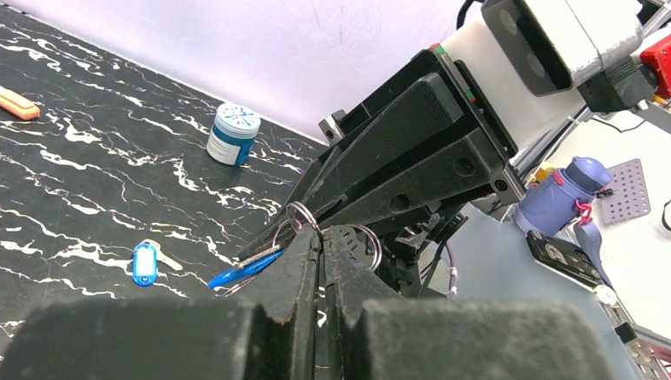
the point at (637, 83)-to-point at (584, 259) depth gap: 68.8 centimeters
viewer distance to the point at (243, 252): 18.0 centimeters
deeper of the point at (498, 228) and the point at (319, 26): The point at (498, 228)
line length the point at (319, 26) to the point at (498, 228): 53.8 centimeters
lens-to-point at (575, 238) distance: 82.8 centimeters
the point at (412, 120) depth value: 15.8 centimeters
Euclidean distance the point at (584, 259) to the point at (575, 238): 4.7 centimeters
